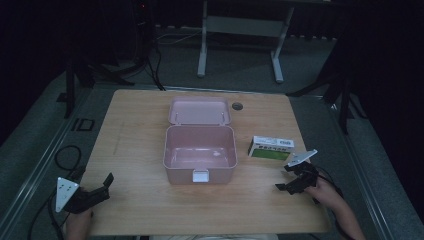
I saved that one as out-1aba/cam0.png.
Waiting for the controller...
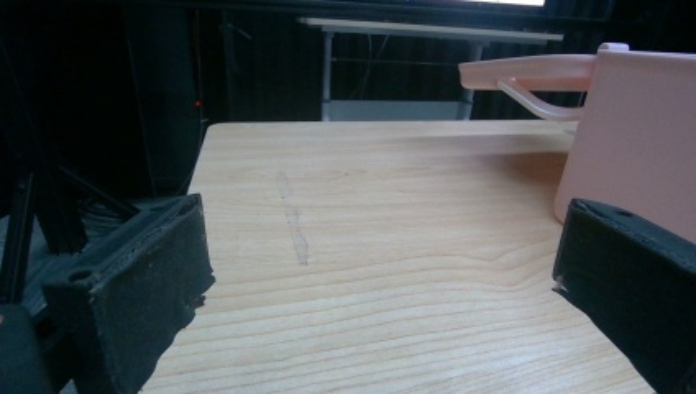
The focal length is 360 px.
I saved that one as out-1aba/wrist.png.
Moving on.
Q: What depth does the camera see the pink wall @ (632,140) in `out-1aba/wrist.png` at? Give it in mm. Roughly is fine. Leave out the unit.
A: 280
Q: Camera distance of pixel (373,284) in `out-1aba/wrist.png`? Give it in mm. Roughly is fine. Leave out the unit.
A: 257
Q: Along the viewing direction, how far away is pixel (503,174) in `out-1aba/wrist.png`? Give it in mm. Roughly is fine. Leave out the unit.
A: 448
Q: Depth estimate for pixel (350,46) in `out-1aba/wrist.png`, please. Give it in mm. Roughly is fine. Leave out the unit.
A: 1233
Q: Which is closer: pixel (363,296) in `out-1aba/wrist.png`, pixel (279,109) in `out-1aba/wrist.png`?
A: pixel (363,296) in `out-1aba/wrist.png`
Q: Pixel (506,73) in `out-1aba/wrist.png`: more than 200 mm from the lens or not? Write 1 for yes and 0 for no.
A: 1
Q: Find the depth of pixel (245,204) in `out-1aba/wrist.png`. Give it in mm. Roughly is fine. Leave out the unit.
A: 350
